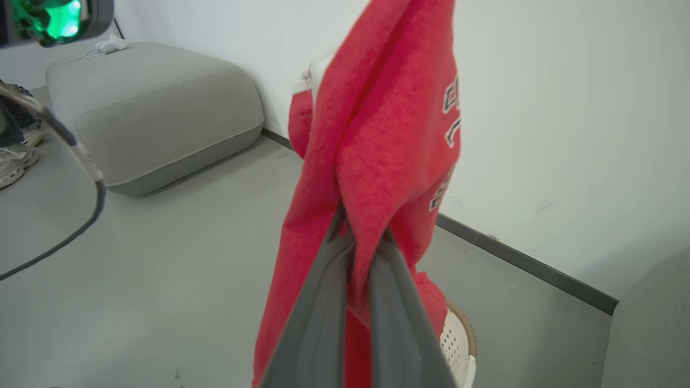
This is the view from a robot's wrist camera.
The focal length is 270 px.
Input: Which is closer: the grey upholstered block at (151, 113), the spot at pixel (544, 314)?
Output: the spot at pixel (544, 314)
Input: Which is closer: the spot at pixel (646, 116), the spot at pixel (115, 368)?
Output: the spot at pixel (646, 116)
Input: Which is closer: the spot at pixel (240, 90), the spot at pixel (156, 274)?
Output: the spot at pixel (156, 274)
Input: what depth is the spot at pixel (168, 340) at
Round it.
Output: 15 inches
Input: The grey upholstered block at (151, 113) to the spot at pixel (168, 340), how far? Round it.
Output: 18 inches
Input: How far are the spot at pixel (115, 368) and the spot at pixel (240, 90) from each other? Round it.
Output: 23 inches
